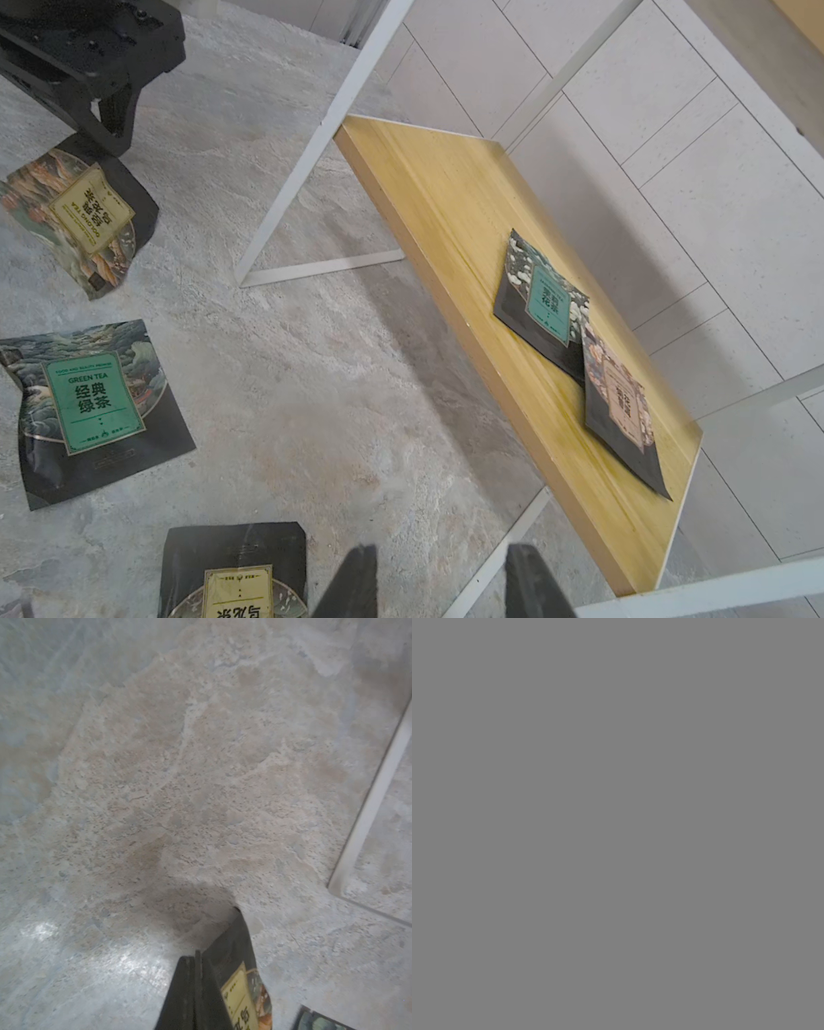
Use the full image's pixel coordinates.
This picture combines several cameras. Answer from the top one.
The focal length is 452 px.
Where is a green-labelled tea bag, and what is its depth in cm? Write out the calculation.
Position in the image: (93, 402)
Endpoints: (71, 332), (113, 481)
Apparent size = sqrt((113 - 71)^2 + (481 - 332)^2) = 155 px
True size: about 8.7 cm
Distance from the camera = focal length * true size / apparent size = 452 * 8.7 / 155 = 25.4 cm
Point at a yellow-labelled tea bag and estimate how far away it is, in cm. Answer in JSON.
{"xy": [234, 606], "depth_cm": 24.5}
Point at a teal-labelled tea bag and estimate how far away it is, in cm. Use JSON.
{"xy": [544, 305], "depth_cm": 29.2}
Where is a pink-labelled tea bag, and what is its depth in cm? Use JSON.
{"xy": [622, 402], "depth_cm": 28.3}
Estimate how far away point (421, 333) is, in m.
0.469
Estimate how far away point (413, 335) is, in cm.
45.8
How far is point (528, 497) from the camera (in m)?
0.433
